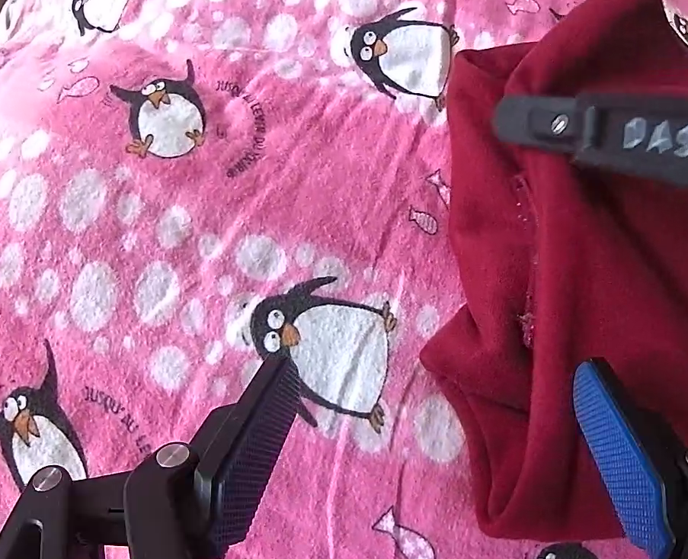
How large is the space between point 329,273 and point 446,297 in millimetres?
46

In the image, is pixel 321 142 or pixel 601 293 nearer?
pixel 601 293

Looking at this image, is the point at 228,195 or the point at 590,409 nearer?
the point at 590,409

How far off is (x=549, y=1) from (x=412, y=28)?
0.086m

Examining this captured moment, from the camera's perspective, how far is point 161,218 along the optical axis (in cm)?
16.4

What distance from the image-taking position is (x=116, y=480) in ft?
0.259

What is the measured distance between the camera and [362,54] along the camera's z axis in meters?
0.204

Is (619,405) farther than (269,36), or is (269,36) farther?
(269,36)

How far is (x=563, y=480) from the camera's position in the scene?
0.123 m

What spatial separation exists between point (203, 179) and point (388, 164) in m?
0.077

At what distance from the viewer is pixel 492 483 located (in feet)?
0.465

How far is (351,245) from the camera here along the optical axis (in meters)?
0.178

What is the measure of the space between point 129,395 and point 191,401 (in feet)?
0.073

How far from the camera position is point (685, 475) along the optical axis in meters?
0.061

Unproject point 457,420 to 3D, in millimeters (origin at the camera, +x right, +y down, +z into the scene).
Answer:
(39, 51, 160)

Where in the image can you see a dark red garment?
[602, 285]

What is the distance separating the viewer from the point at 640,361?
0.119m

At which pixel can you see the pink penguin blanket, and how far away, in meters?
(174,208), 0.167 meters

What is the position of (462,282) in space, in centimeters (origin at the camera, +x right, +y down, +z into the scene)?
(4.5, 0.1, 17.6)
